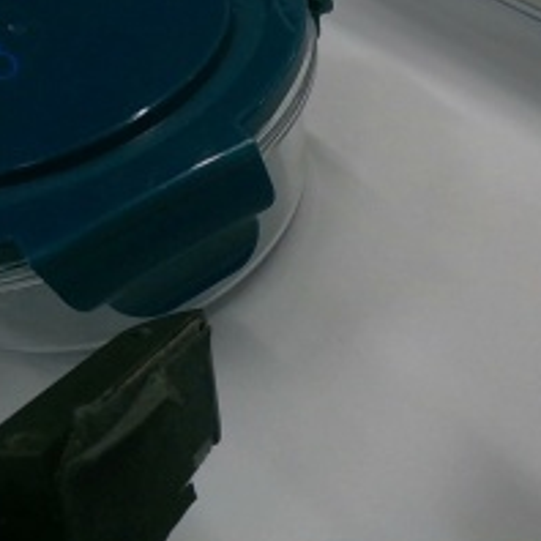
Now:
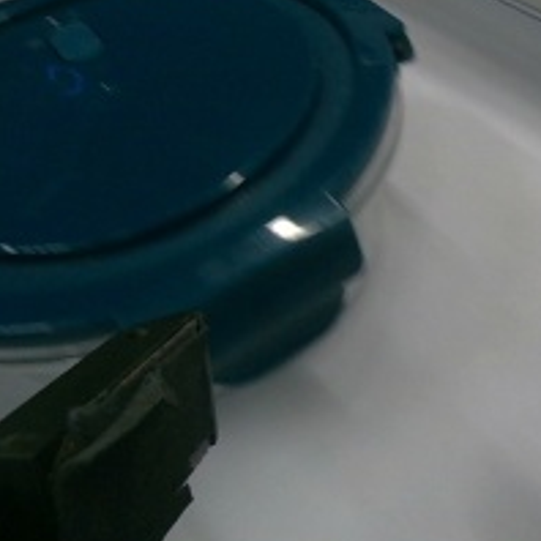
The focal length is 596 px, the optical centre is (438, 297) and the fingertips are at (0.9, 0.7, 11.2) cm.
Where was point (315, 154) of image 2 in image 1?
[223, 88]
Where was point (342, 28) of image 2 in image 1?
out of view
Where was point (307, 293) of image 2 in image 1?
[215, 224]
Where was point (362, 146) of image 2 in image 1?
[272, 83]
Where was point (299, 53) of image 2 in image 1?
out of view
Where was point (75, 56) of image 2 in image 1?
out of view
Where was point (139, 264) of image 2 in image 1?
[46, 193]
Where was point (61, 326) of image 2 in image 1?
out of view
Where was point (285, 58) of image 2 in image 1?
out of view
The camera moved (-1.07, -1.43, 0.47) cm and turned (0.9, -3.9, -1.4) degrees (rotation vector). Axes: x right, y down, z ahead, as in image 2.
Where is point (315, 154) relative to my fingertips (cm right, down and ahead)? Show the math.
Same point in image 1: (223, 88)
Lens distortion: small
With the camera's turn undone = (223, 88) rotated by (-0.9, 3.9, 1.4) degrees = (274, 98)
Disparity in y = 98 - 154 = -56 px
Pixels from centre = 98 - 297 = -199 px
Depth = (focal length * move down - pixels from centre * move ahead) / disparity = (596 * (-1.43) - (-199) * 0.47) / (-56) = (-852.28 - (-93.53)) / (-56) = -758.75 / (-56) = 13.5 cm
Right of the camera = (x - centre x) * depth / focal length = (315 - 438) * 13.5 / 596 = -2.8 cm
Down from the camera = (y - centre y) * depth / focal length = (154 - 297) * 13.5 / 596 = -3.2 cm
From the fingertips = (right, down, depth) - fingertips = (-2.8, -3.2, 13.5) - (0.9, 0.7, 11.2) = (-3.7, -3.9, 2.3) cm
Between the fingers? no
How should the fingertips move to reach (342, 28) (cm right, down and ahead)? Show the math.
Same point in image 1: out of view, so can't triangulate
Depth by eye ~ 16.8 cm
Right of the camera = (x - centre x) * depth / focal length = (342 - 438) * 16.8 / 596 = -2.7 cm
Down from the camera = (y - centre y) * depth / focal length = (28 - 297) * 16.8 / 596 = -7.6 cm
From the fingertips = (right, down, depth) - fingertips = (-2.7, -7.6, 16.8) - (0.9, 0.7, 11.2) = (-3.6, -8.3, 5.6) cm
Between the fingers? no
